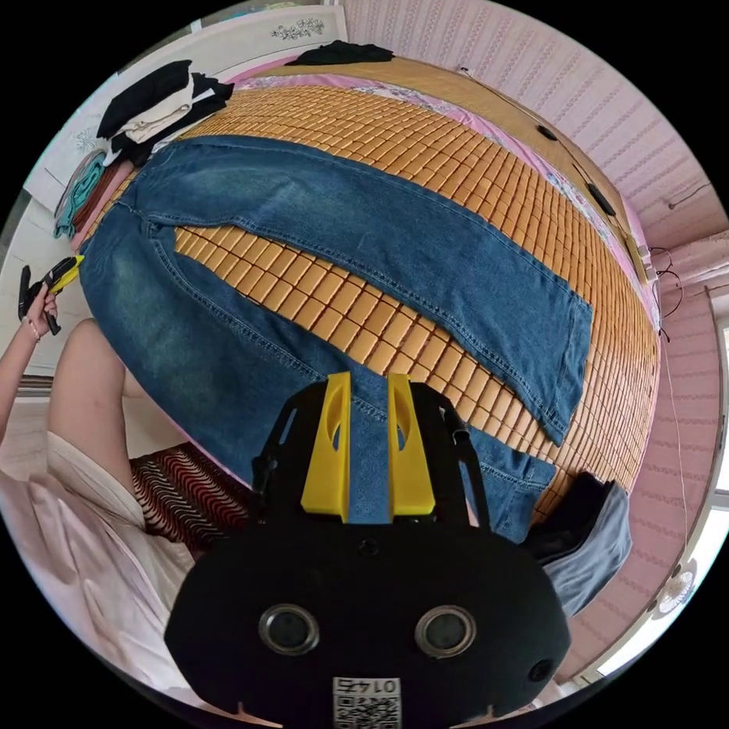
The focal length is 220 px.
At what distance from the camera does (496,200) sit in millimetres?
328

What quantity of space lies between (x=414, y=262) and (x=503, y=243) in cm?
18.6

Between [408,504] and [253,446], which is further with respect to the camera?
[253,446]

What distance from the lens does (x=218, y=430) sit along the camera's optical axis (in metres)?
0.247

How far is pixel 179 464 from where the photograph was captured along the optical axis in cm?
41.7

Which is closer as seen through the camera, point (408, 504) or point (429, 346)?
point (408, 504)

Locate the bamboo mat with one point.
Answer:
[462,141]

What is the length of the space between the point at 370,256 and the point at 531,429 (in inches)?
14.24

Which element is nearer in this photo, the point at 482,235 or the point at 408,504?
the point at 408,504

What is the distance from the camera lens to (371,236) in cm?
29.4

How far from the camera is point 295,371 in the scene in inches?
10.16

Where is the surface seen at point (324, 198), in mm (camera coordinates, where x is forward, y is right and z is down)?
(300, -66, -271)

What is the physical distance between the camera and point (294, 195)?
0.979 ft

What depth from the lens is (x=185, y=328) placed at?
25.5cm

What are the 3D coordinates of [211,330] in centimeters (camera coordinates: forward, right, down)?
(25.9, -20.8, -4.8)

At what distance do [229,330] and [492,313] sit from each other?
366 millimetres

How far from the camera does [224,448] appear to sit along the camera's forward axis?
0.248m

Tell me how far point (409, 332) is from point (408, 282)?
6.9 centimetres
